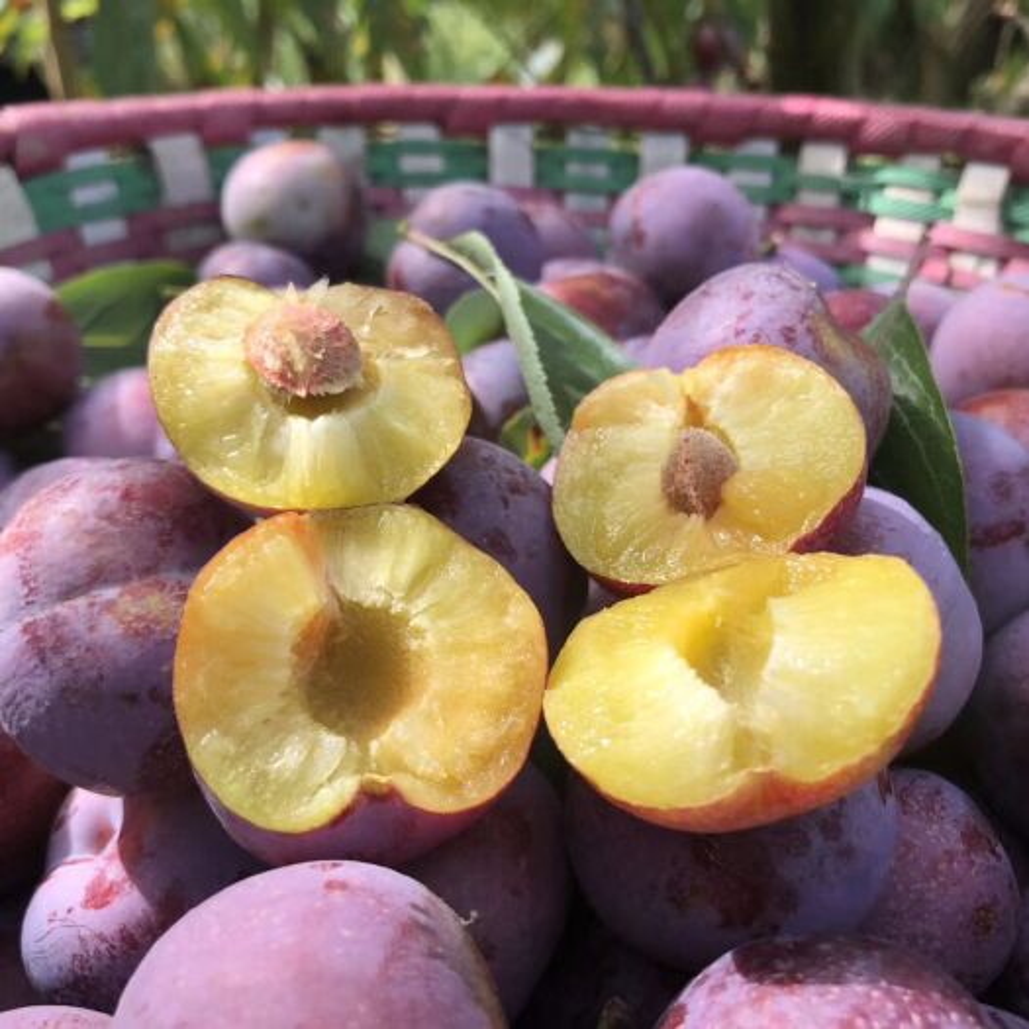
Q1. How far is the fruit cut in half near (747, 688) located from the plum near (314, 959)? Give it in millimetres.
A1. 58mm.

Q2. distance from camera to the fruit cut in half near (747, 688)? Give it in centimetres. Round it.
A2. 20cm.

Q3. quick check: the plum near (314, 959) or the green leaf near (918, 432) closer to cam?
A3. The plum.

